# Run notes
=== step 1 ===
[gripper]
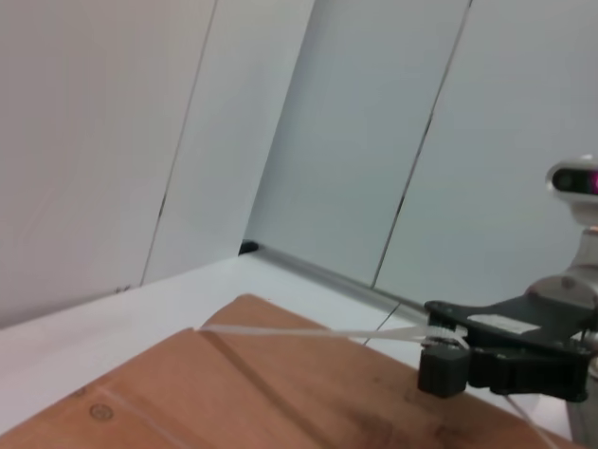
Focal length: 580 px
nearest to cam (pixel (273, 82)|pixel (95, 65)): pixel (95, 65)
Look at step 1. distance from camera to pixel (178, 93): 0.94 metres
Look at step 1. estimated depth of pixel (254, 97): 1.19 metres
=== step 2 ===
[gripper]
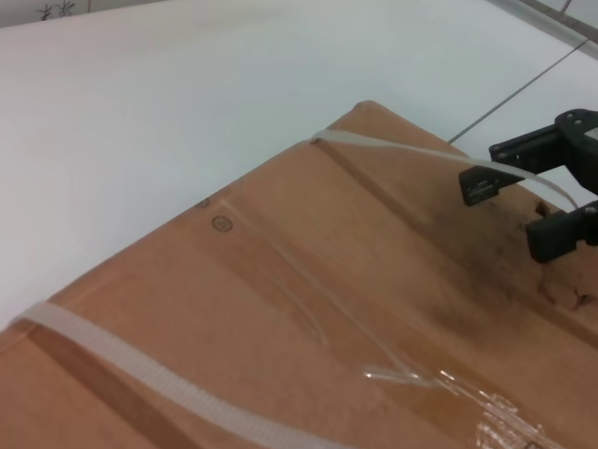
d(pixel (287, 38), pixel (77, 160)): 0.40 metres
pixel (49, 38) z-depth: 0.62 metres
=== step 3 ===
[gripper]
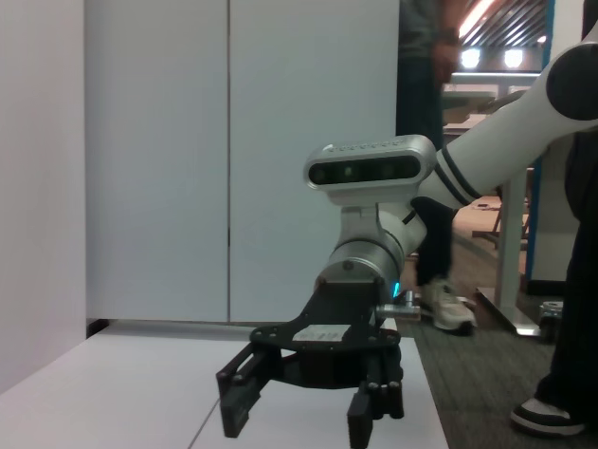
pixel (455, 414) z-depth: 2.02 metres
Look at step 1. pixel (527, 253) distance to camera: 1.20 metres
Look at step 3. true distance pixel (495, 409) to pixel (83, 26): 1.79 metres
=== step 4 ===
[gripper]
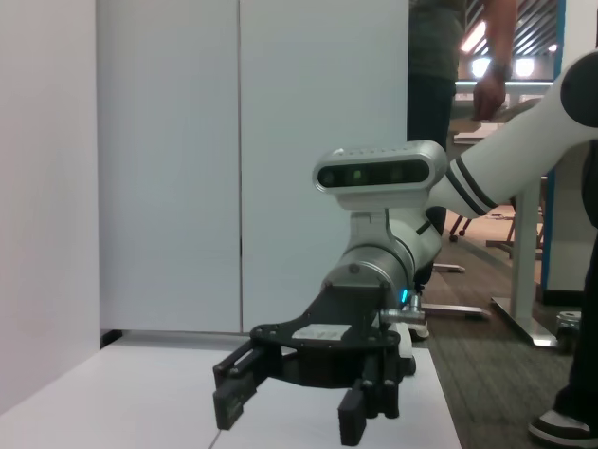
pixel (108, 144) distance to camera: 1.34 metres
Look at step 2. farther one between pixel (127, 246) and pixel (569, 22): pixel (569, 22)
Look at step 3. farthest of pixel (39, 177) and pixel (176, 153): pixel (176, 153)
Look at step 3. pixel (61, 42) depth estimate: 1.19 metres
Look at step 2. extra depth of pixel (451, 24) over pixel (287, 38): 0.23 metres
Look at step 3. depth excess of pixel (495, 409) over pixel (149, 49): 0.77 metres
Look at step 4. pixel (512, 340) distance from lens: 2.94 metres
